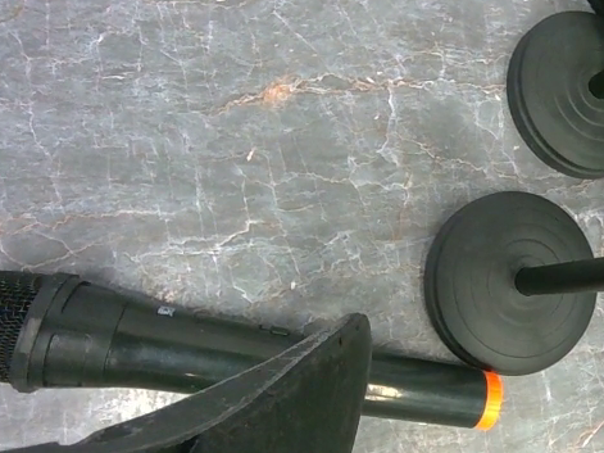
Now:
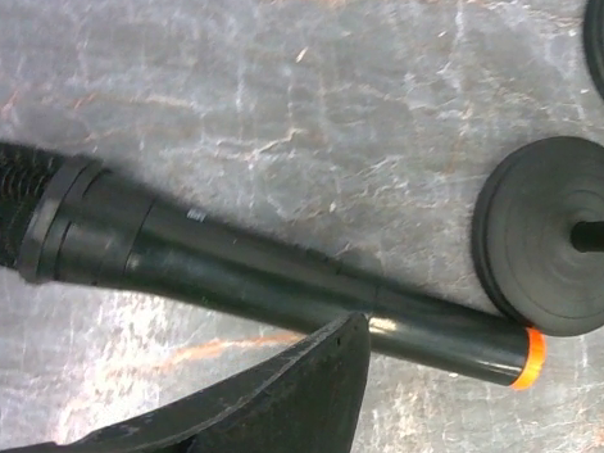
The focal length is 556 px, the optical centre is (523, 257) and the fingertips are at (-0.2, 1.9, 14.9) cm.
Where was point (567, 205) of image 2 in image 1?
[509, 255]
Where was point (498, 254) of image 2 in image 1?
[449, 308]
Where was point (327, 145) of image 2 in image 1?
[282, 231]
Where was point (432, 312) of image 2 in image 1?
[393, 370]
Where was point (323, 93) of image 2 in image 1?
[274, 185]
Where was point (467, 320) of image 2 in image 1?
[426, 372]
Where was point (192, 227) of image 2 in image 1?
[163, 322]
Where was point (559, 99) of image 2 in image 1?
[493, 158]
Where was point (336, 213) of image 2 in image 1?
[297, 290]
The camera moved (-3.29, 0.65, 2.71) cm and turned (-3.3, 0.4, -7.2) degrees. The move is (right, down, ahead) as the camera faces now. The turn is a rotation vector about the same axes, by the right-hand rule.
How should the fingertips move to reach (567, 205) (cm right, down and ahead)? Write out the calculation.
Same point in image 1: (509, 255)
Lens distortion: small
Corrected for the turn = (509, 255) rotated by (3.3, -0.4, 7.2) degrees = (507, 221)
Disparity in x = 507 - 567 = -60 px
Pixels from centre = 507 - 523 = -16 px
Depth = (focal length · move right - pixels from centre · move ahead) / disparity = (556 · (-3.29) - (-16) · 2.71) / (-60) = (-1829.24 - (-43.36)) / (-60) = -1785.88 / (-60) = 29.8 cm
Right of the camera = (x - centre x) · depth / focal length = (567 - 523) · 29.8 / 556 = 2.4 cm
Down from the camera = (y - centre y) · depth / focal length = (205 - 257) · 29.8 / 556 = -2.8 cm
From the fingertips = (right, down, depth) - fingertips = (2.4, -2.8, 29.8) - (-0.2, 1.9, 14.9) = (2.6, -4.7, 14.9) cm
Between the fingers? no
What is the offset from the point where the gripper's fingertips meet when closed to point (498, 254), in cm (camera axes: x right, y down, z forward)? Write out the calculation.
Same point in image 1: (449, 308)
Lens distortion: small
Corrected for the turn = (449, 308) rotated by (3.3, -0.4, 7.2) degrees = (442, 266)
Disparity in x = 442 - 498 = -56 px
Pixels from centre = 442 - 523 = -81 px
Depth = (focal length · move right - pixels from centre · move ahead) / disparity = (556 · (-3.29) - (-81) · 2.71) / (-56) = (-1829.24 - (-219.51)) / (-56) = -1609.73 / (-56) = 28.7 cm
Right of the camera = (x - centre x) · depth / focal length = (498 - 523) · 28.7 / 556 = -1.3 cm
Down from the camera = (y - centre y) · depth / focal length = (254 - 257) · 28.7 / 556 = -0.2 cm
From the fingertips = (right, down, depth) - fingertips = (-1.3, -0.2, 28.7) - (-0.2, 1.9, 14.9) = (-1.1, -2.1, 13.8) cm
Between the fingers? no
